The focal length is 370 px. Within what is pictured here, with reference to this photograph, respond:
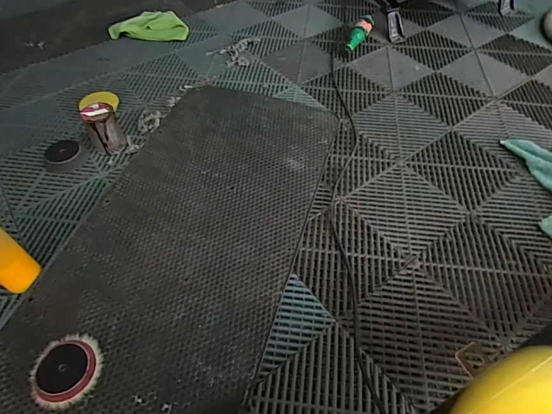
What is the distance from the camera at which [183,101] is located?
1025mm

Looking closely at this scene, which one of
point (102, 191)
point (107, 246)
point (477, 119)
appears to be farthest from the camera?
point (477, 119)

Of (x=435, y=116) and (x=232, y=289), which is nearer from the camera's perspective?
(x=232, y=289)

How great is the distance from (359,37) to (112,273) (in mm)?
1019

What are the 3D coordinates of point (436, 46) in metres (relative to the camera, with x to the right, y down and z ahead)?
(0.526, -0.527, 1.209)

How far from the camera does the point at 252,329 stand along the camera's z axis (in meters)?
0.631

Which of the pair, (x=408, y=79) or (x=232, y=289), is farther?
(x=408, y=79)

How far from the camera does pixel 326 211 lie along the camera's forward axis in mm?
795

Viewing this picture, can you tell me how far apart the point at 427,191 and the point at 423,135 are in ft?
0.624

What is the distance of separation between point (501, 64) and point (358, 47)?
0.439 meters

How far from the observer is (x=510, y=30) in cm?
125.1

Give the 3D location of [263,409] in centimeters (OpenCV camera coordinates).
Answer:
(-1.9, 30.9, 56.1)

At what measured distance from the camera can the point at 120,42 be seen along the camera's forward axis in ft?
4.028

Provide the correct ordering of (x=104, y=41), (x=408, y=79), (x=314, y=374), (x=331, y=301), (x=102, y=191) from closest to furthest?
(x=314, y=374), (x=331, y=301), (x=102, y=191), (x=408, y=79), (x=104, y=41)

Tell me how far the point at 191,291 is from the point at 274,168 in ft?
1.099

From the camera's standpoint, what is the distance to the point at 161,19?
1.281 meters

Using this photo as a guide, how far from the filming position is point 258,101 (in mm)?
1012

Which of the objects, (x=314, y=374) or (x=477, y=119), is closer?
(x=314, y=374)

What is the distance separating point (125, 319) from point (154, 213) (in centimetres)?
22.8

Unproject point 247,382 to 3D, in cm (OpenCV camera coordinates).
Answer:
(-4.5, 27.7, 57.9)

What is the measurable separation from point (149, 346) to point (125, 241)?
8.82 inches

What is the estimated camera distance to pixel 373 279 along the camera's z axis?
0.699 m

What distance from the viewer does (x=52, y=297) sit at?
669mm
